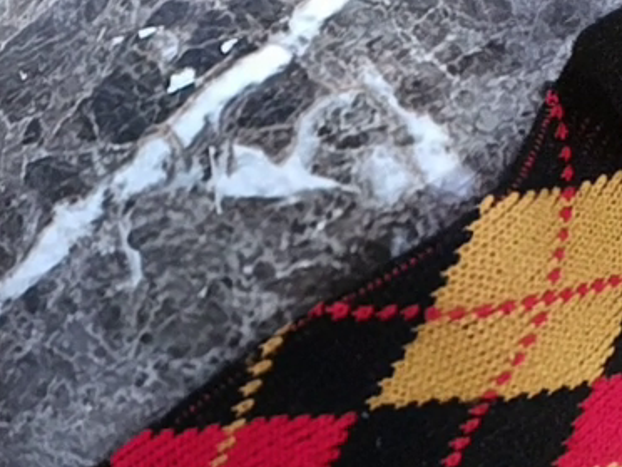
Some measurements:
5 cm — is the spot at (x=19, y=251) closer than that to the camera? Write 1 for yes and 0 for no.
0

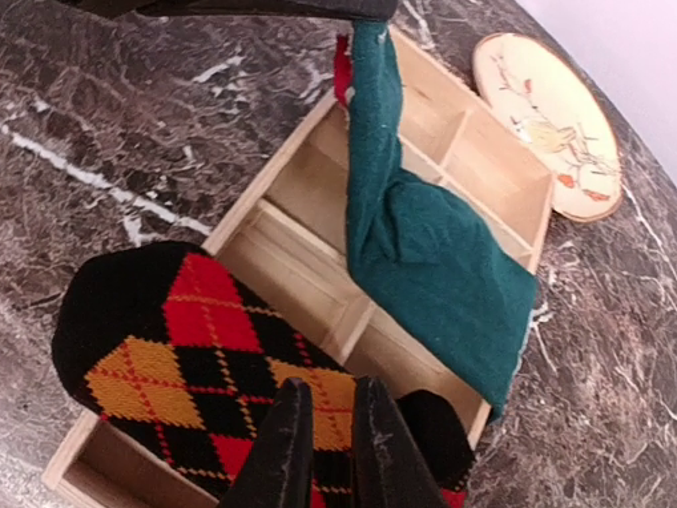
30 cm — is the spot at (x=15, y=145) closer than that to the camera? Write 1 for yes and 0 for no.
1

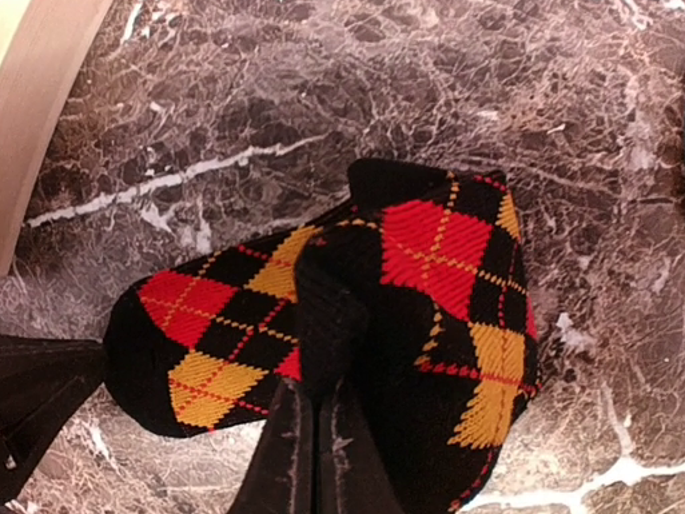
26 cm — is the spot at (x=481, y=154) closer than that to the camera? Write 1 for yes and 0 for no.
1

